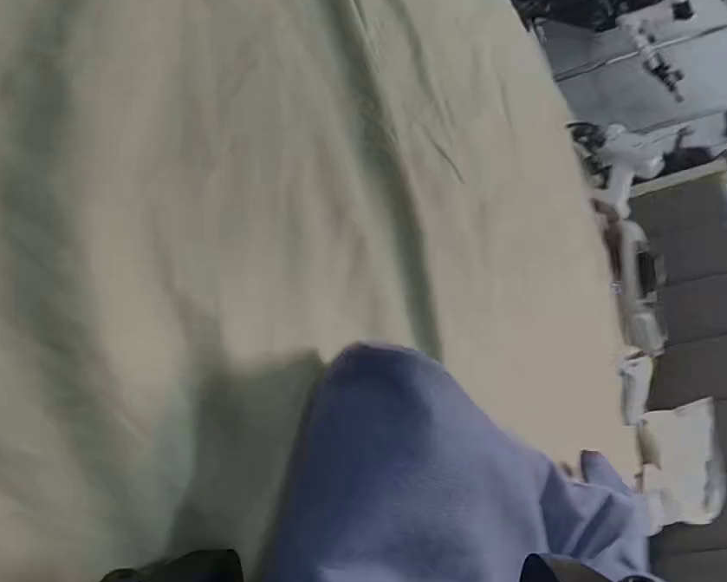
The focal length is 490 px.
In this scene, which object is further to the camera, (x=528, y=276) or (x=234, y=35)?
(x=528, y=276)

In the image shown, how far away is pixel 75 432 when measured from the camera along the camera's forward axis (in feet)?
0.257

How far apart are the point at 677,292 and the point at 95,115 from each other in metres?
1.269

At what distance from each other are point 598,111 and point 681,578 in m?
2.950

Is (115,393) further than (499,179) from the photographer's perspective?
No

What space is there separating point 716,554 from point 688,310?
57.2 centimetres

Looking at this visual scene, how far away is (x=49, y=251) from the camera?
0.084m

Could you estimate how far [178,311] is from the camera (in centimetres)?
10.5

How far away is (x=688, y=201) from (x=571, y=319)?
100.7 cm

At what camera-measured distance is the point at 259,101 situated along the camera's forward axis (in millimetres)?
149

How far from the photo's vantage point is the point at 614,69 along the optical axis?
9.962 feet

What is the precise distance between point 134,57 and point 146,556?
12.0 cm

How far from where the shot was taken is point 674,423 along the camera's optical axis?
847 millimetres

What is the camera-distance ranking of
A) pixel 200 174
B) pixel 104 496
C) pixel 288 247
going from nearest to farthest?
pixel 104 496 → pixel 200 174 → pixel 288 247

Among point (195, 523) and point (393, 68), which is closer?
point (195, 523)

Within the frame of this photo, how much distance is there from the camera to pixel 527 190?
0.427m

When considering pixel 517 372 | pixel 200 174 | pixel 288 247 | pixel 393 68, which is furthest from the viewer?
pixel 517 372

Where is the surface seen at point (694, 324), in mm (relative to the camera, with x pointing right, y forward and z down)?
(783, 991, 60)

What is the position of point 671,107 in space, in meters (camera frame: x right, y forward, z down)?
(1.841, 2.493, -1.177)

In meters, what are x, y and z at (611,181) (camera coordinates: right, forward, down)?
(0.508, 0.925, -0.239)

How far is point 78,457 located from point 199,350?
37 millimetres

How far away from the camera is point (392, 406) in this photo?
0.405ft

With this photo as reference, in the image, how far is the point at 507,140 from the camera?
41.5cm
